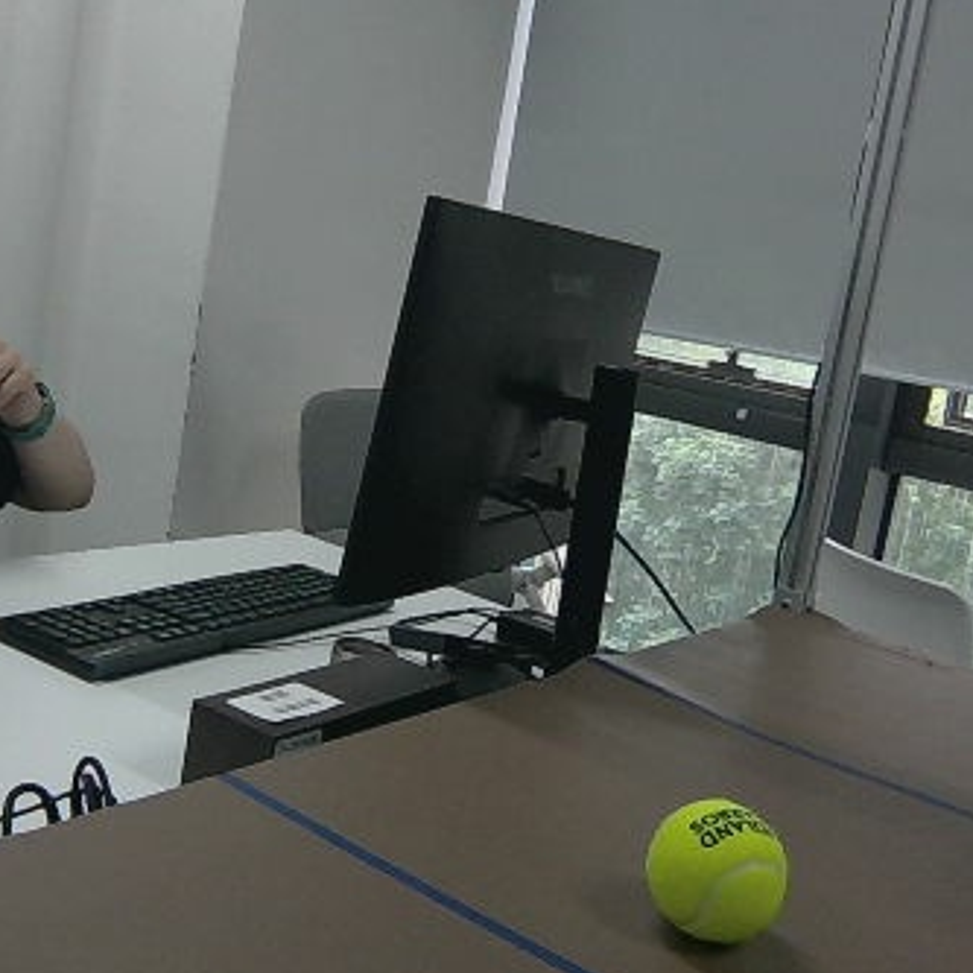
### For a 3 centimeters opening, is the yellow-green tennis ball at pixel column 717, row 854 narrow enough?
No.

